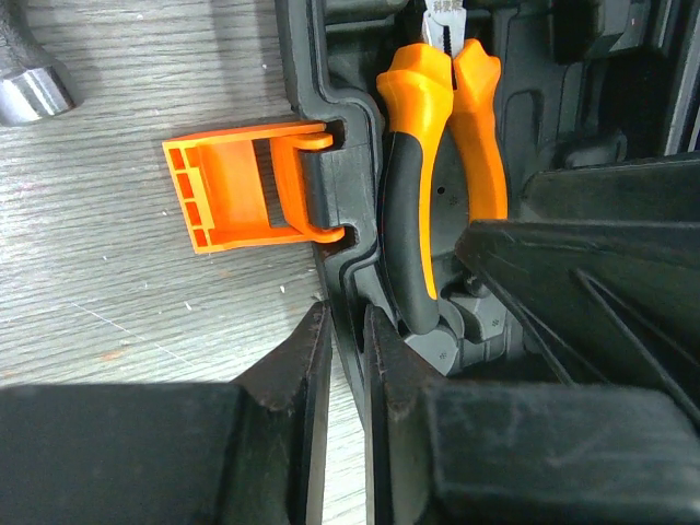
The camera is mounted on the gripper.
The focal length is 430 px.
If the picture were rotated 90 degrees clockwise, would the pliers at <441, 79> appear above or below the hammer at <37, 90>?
below
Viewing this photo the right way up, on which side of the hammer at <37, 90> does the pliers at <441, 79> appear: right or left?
right
